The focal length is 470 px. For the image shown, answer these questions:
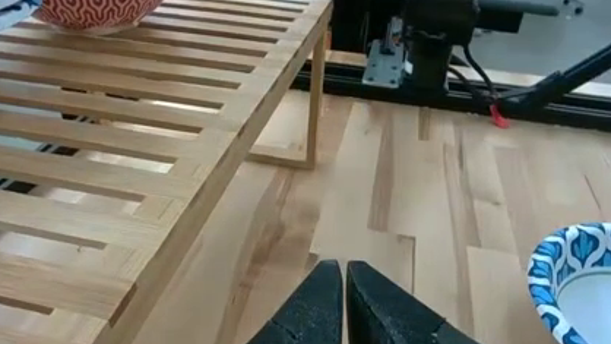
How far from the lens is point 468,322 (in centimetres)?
33.8

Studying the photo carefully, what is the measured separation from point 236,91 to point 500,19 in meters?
0.83

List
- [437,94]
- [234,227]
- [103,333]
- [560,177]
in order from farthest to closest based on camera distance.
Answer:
[437,94] > [560,177] > [234,227] > [103,333]

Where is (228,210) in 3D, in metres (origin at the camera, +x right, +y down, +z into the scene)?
(-0.070, 0.035, 0.430)

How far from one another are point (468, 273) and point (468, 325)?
0.06 meters

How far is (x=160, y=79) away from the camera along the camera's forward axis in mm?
261

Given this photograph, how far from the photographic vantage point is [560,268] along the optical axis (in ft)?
1.15

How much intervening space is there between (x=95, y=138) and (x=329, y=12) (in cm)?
27.3

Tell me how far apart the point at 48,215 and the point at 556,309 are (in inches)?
11.41

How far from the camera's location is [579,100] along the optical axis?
0.64 m

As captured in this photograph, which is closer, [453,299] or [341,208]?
[453,299]

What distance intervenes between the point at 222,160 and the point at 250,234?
216mm

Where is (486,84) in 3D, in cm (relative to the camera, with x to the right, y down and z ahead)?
(24.7, -11.9, 65.6)

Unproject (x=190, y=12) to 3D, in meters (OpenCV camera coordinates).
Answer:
(-0.086, -0.119, 0.361)

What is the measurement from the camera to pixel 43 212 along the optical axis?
15.7cm

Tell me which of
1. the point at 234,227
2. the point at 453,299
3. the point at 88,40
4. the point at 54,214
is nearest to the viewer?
the point at 54,214

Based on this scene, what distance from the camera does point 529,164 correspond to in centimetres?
52.9

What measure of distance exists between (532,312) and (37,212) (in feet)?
1.10

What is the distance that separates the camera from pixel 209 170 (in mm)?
185

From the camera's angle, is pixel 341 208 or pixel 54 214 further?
pixel 341 208

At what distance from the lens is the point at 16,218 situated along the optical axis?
0.15 metres

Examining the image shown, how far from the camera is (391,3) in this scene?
0.95 m

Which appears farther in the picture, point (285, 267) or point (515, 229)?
point (515, 229)
